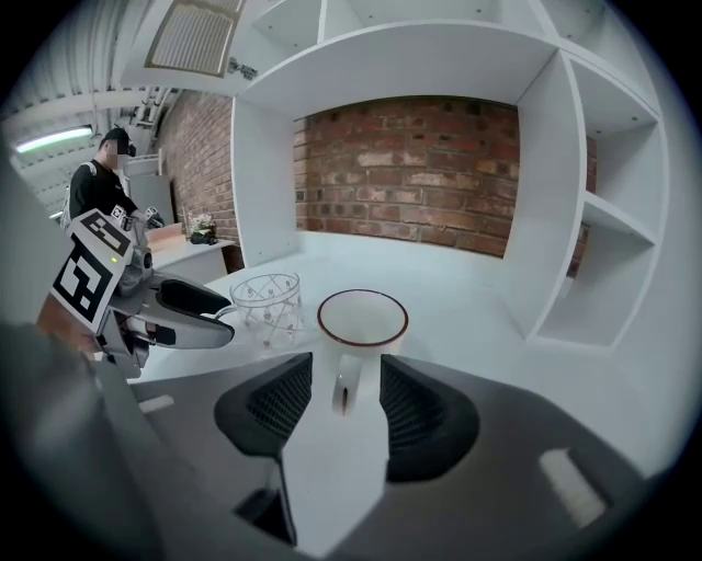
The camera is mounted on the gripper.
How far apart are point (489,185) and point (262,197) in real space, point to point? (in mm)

approx 685 mm

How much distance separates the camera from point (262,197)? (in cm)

Around 46.4 cm.

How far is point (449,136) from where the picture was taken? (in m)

Looks like 0.357 m.

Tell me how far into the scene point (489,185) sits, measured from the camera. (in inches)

Somewhere near 14.2 in.

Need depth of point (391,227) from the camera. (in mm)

It's about 539 mm away.

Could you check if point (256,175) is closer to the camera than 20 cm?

no

